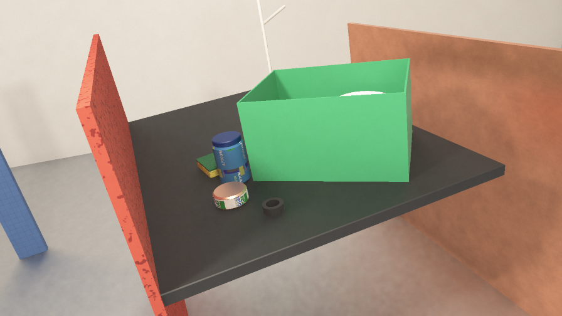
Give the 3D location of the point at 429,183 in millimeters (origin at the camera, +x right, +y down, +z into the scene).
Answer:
(345, 59, 978)

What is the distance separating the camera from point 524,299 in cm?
147.4

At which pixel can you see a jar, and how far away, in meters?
(231, 157), 1.081 meters

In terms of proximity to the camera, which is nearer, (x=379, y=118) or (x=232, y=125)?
(x=379, y=118)

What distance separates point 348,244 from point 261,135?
1.089m

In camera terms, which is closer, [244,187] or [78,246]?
[244,187]

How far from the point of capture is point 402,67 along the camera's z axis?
1.174m

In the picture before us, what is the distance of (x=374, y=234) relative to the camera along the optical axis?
2.017 meters

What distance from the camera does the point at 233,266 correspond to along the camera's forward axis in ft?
2.695

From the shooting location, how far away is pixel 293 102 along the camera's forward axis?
0.994m

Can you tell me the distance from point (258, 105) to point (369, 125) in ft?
0.883

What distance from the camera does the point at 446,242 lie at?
1806 millimetres

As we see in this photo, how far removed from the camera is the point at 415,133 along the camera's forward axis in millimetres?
1240

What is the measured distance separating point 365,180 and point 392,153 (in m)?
0.098

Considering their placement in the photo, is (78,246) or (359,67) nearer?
(359,67)

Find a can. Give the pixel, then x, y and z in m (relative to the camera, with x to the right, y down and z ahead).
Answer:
(230, 195), at (-0.120, 0.090, 1.004)

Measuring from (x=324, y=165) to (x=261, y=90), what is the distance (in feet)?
0.979

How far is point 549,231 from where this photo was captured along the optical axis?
128.9 centimetres

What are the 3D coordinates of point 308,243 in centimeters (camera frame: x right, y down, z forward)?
(5.6, 17.5, 86.5)
